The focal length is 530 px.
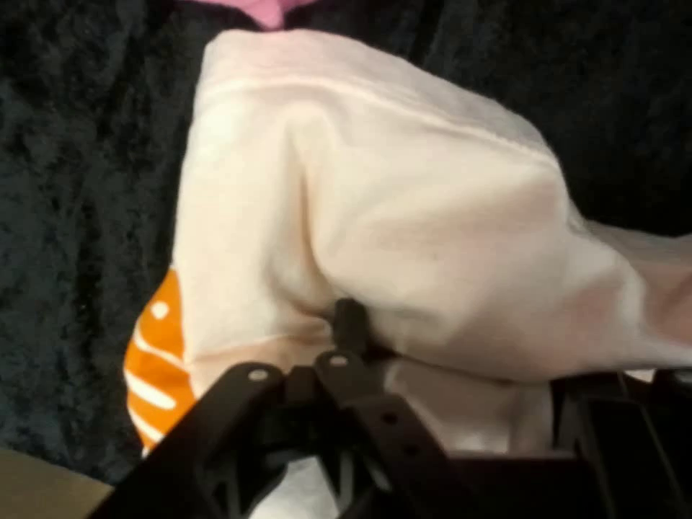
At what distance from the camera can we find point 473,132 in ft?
0.441

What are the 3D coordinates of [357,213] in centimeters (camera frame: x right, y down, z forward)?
(0.3, -1.2, 13.9)

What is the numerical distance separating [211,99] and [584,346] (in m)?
0.113

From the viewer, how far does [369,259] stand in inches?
5.47

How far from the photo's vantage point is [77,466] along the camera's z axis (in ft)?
0.740

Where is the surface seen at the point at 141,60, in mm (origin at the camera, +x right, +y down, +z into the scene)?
(-62, -61, 160)

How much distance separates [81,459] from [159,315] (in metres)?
0.114

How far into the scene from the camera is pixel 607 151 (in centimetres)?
16.5

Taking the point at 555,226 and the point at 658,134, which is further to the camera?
the point at 658,134

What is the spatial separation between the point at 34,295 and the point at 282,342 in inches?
4.36

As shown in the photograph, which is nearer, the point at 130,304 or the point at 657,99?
the point at 657,99

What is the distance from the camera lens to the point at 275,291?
0.471 feet

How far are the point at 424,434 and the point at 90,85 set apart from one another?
0.475ft

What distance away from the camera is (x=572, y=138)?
0.164m

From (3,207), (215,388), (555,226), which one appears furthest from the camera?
(3,207)

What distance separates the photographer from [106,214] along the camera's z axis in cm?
18.0

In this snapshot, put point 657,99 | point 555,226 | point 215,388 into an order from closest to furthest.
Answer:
point 215,388 → point 555,226 → point 657,99

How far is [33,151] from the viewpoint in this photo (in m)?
0.173

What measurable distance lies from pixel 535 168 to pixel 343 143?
1.92 inches

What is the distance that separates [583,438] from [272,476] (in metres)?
0.065

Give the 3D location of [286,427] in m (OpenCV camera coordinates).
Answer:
(-0.013, 0.037, 0.115)

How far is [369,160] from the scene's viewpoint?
135 mm

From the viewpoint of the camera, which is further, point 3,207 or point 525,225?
point 3,207
